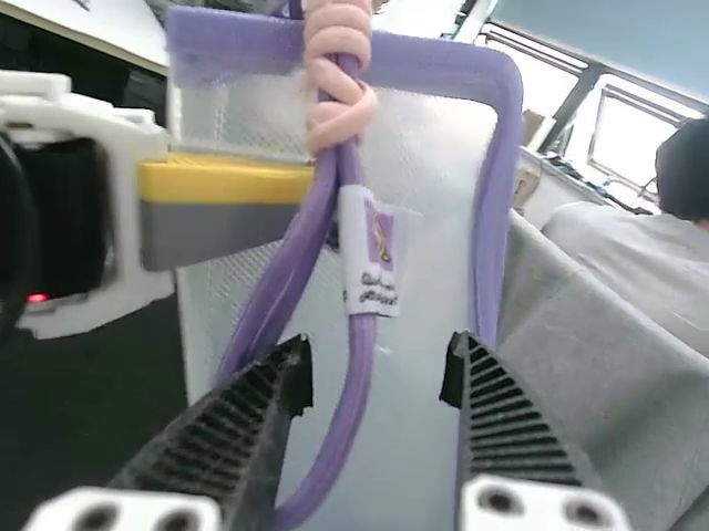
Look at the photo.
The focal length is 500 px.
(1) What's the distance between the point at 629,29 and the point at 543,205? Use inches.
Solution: 37.2 inches
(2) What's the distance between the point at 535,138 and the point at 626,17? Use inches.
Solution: 27.8 inches
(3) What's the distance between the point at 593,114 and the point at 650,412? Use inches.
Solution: 96.7 inches
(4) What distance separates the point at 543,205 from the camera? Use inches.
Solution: 103.9 inches
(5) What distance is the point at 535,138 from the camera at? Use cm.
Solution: 282.3 centimeters
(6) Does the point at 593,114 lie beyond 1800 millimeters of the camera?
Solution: yes
